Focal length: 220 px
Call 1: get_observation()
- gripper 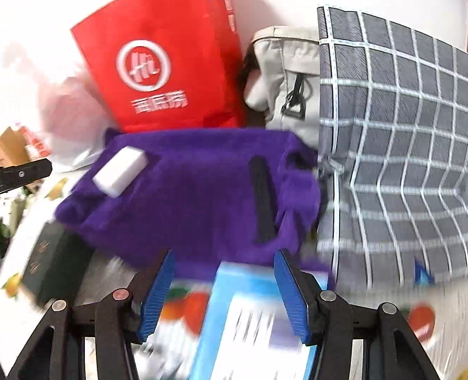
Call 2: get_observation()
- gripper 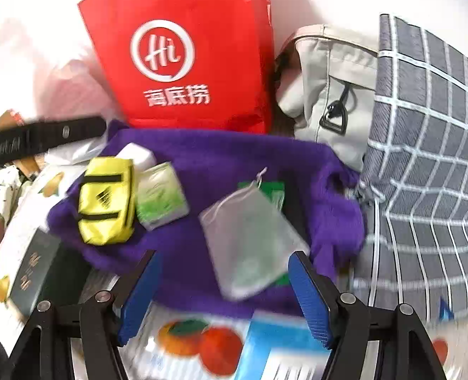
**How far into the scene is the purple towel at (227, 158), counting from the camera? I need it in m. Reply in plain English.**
It's roughly 0.292 m from the lens.

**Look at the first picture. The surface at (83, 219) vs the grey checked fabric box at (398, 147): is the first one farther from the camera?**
yes

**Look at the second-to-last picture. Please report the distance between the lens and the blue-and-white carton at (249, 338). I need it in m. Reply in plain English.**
0.128 m or so.

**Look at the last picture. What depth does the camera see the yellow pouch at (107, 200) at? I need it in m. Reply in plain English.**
0.235 m from the camera.

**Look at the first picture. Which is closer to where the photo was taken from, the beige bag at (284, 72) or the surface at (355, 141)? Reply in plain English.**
Going with the surface at (355, 141).

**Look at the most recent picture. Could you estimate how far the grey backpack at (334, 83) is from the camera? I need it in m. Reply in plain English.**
Roughly 0.210 m.

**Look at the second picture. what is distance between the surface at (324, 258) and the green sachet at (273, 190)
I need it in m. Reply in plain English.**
Straight line: 0.103 m.

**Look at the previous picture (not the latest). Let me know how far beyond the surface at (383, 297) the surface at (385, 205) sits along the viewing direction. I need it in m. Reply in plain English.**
0.052 m behind.

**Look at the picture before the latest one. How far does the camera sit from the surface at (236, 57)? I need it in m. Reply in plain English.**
Around 0.288 m.

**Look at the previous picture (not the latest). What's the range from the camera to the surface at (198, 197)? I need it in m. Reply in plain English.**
Looks like 0.287 m.

